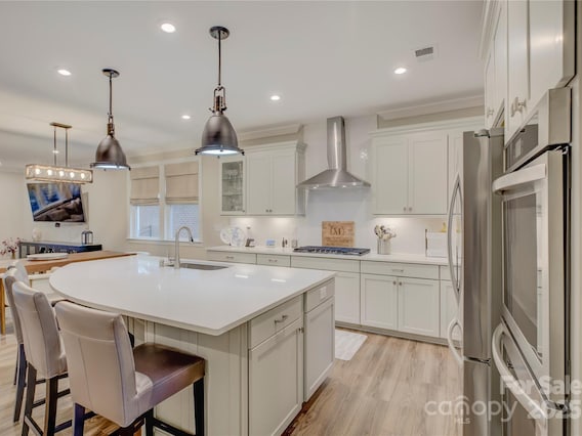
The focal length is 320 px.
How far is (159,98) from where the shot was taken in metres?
3.56

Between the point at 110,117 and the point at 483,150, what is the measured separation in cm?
312

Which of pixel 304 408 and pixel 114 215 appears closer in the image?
pixel 304 408

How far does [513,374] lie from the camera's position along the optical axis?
1112mm

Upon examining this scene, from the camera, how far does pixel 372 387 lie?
2.62m

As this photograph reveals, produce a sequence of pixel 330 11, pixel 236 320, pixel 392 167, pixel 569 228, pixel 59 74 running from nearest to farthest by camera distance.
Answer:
pixel 569 228 < pixel 236 320 < pixel 330 11 < pixel 59 74 < pixel 392 167

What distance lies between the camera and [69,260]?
4.28 metres

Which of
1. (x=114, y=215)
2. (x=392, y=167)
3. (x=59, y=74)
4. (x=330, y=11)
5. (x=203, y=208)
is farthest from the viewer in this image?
(x=114, y=215)

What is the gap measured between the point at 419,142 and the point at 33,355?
390 centimetres

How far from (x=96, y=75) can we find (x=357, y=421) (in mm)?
3614

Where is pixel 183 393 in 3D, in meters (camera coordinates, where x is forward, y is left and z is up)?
(1.69, 0.58, -0.94)

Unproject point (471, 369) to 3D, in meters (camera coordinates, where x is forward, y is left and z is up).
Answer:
(1.49, -0.82, -0.69)

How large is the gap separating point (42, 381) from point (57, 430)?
512mm

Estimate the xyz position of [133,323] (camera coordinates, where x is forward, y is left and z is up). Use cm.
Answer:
(189, 96, -64)

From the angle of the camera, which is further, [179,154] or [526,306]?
[179,154]

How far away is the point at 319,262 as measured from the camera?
3.99 m

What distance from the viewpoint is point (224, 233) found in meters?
5.21

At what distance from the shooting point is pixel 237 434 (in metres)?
1.55

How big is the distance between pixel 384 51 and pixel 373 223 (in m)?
2.23

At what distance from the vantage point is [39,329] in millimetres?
1580

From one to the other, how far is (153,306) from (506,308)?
63.4 inches

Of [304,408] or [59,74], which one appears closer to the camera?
[304,408]

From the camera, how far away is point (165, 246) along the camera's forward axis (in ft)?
19.5
